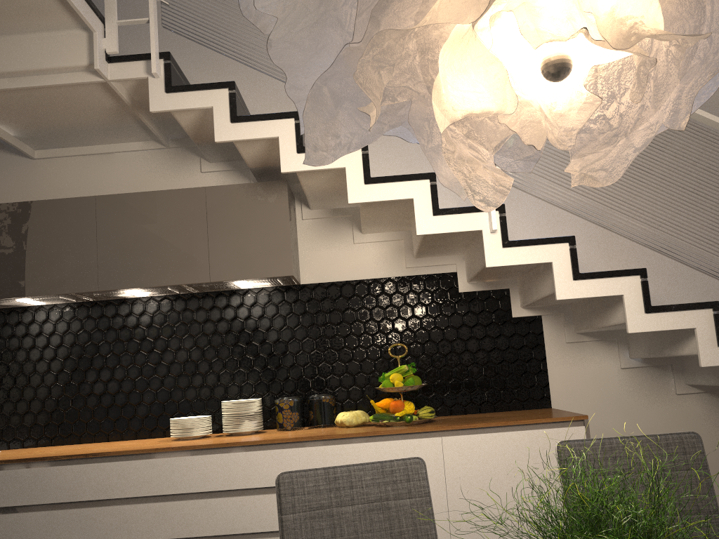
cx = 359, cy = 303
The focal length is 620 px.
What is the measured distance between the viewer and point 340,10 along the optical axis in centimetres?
113

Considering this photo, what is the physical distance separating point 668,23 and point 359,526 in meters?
1.36

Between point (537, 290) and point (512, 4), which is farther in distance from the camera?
point (537, 290)

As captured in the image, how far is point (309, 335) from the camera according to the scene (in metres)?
3.62

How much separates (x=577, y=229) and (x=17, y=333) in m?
3.35

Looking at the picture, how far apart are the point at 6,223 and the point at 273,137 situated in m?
1.65

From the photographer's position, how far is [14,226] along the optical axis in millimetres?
3377

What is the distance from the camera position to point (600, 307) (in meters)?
3.15

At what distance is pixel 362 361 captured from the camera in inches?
142

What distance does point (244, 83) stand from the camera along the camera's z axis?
12.5 ft

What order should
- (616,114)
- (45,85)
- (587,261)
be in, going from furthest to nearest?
(587,261)
(45,85)
(616,114)

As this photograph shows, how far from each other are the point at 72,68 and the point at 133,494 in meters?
2.01

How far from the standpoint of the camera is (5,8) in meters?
2.65

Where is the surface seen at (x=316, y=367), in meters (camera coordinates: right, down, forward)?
(-0.25, 0.37, 3.60)

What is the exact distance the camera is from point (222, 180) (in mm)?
3752

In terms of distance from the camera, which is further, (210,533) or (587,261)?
(587,261)

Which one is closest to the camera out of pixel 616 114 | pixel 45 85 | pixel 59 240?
pixel 616 114

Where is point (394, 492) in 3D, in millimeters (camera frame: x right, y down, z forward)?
(99, 527, 1735)

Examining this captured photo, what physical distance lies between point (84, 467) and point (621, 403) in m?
2.88

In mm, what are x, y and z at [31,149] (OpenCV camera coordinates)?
(-1968, -923, 3728)

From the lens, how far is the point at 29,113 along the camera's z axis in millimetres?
3278

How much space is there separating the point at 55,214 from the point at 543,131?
296 cm
